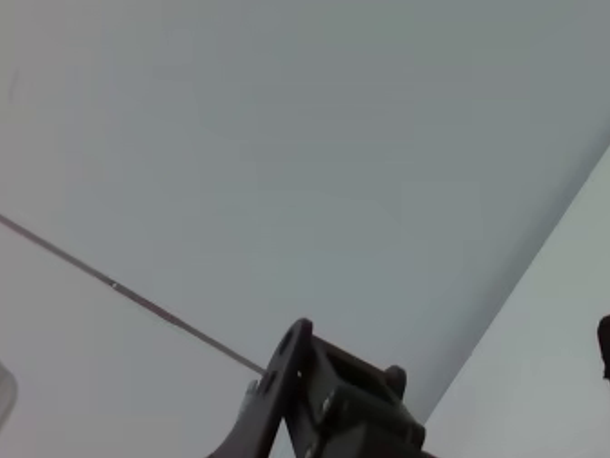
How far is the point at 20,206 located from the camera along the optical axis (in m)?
0.636

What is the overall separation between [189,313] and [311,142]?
12.5cm

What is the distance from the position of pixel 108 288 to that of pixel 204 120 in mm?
111

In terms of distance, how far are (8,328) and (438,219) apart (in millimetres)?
263

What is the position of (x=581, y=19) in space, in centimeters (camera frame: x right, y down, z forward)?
(18.1, -13.7, 70.0)

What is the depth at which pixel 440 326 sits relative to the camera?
71.9 cm

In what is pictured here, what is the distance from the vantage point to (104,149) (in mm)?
641

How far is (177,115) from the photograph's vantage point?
0.648 metres

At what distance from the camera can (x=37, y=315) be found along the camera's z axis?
2.130 feet

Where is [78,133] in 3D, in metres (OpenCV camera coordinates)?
(-0.126, -0.054, 0.636)

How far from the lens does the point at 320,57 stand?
0.662 metres

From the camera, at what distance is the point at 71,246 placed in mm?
647

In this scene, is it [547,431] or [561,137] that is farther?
[561,137]

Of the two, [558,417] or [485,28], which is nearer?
[558,417]

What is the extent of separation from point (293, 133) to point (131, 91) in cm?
9.8

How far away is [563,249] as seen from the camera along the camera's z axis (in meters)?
0.691

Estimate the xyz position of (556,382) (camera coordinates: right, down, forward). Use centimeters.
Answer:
(14.2, 8.7, 61.8)

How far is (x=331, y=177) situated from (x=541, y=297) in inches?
5.99

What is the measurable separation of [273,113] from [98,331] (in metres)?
0.161

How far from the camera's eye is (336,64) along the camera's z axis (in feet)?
2.184
